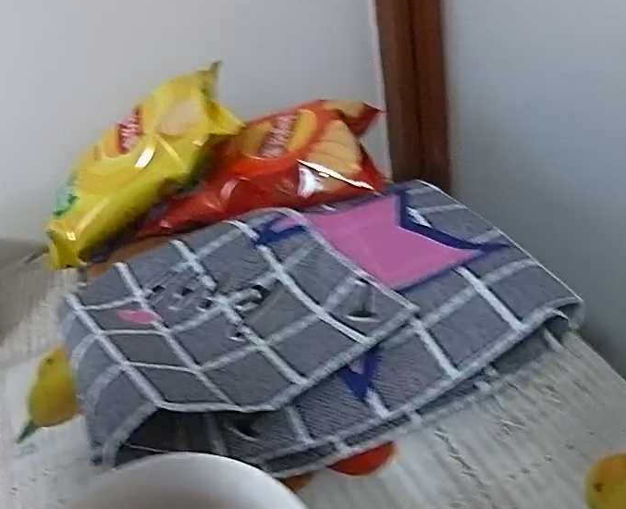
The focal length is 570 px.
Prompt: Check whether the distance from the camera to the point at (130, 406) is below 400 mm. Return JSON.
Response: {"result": true}

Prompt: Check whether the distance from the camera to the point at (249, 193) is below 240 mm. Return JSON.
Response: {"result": false}

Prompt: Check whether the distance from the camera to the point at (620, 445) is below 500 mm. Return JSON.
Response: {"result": true}

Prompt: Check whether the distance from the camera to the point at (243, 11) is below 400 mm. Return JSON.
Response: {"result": false}

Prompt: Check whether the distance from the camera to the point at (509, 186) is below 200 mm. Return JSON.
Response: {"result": false}

